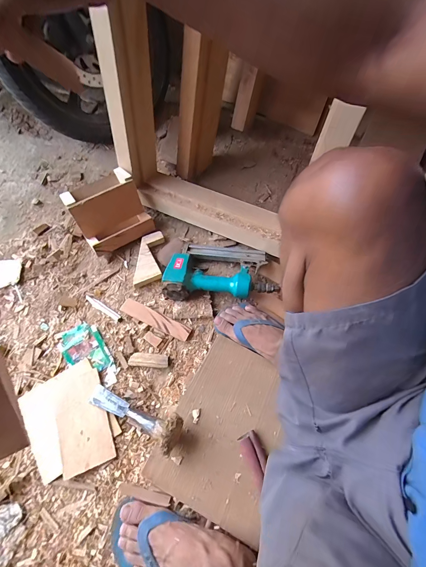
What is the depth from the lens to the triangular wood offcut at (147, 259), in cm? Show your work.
Edges: (151, 233), (146, 285)
True span parallel to the image plane ≈ 13.0 cm
Span in the image = √((151 − 146)² + (285 − 233)²) = 52 px
Focal length ≈ 270 px
Distance = focal length × true span ÷ span in the image = 270 × 13.0 ÷ 52 = 67.5 cm
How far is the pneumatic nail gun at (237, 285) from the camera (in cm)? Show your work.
Edges: (162, 290), (277, 289)
True span parallel to the image plane ≈ 27.3 cm
Span in the image = √((277 − 162)² + (290 − 289)²) = 115 px
Distance = focal length × true span ÷ span in the image = 270 × 27.3 ÷ 115 = 64.1 cm
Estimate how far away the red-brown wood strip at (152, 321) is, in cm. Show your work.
Edges: (123, 303), (189, 337)
True span parallel to the image plane ≈ 16.3 cm
Span in the image = √((189 − 123)² + (337 − 303)²) = 74 px
Distance = focal length × true span ÷ span in the image = 270 × 16.3 ÷ 74 = 59.5 cm
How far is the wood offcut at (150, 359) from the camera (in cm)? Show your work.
Edges: (128, 359), (168, 362)
True span parallel to the image plane ≈ 8.3 cm
Span in the image = √((168 − 128)² + (362 − 359)²) = 40 px
Distance = focal length × true span ÷ span in the image = 270 × 8.3 ÷ 40 = 56.0 cm
